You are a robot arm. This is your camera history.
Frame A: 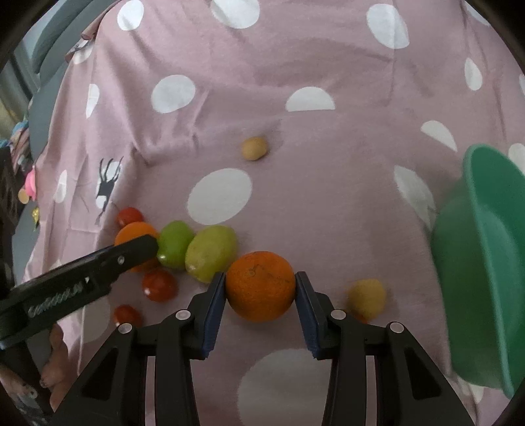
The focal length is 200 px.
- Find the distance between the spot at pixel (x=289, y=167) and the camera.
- ~19.7 cm
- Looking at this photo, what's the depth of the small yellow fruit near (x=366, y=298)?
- ~10.5 cm
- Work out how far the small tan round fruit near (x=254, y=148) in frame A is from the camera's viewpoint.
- ~20.1 cm
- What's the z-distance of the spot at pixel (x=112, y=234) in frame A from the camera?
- ~17.3 cm
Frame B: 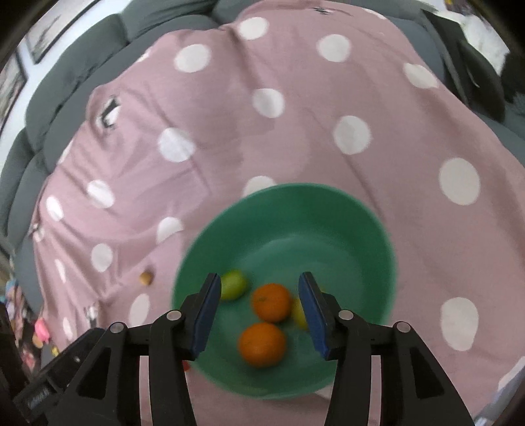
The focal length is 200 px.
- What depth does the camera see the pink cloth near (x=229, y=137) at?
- ~35.7 cm
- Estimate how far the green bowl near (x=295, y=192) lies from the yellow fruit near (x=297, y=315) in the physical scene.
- ~12.9 cm
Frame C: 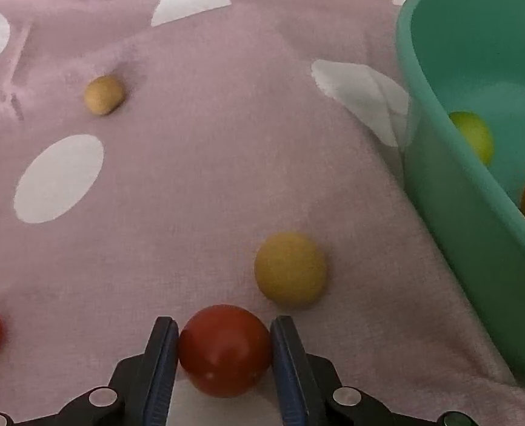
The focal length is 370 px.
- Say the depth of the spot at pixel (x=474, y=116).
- ~14.7 cm
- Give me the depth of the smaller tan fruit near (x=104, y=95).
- ~22.3 cm
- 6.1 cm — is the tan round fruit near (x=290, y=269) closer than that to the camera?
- No
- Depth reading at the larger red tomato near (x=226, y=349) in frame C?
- ~10.3 cm
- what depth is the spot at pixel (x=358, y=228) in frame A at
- ~14.7 cm
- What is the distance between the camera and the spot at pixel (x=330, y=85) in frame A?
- ~21.9 cm
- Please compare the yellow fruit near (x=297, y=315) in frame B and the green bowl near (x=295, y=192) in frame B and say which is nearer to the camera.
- The yellow fruit
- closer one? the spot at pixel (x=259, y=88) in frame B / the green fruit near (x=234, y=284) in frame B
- The green fruit near (x=234, y=284) in frame B
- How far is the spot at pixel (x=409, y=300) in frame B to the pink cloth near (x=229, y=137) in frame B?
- ~38.5 cm
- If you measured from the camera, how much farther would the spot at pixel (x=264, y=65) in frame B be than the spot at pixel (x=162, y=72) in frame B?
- ~5.6 cm
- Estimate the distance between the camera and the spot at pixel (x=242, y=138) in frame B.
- ~36.5 cm
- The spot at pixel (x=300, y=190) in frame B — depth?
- ~21.5 cm
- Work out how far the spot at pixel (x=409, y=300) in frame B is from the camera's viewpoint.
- ~16.7 cm
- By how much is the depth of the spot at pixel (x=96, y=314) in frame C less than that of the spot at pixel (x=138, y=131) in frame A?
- 6.4 cm
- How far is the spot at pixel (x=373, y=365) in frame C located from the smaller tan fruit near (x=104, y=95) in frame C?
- ~22.0 cm
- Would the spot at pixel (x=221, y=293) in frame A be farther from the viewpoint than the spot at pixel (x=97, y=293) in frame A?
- Yes
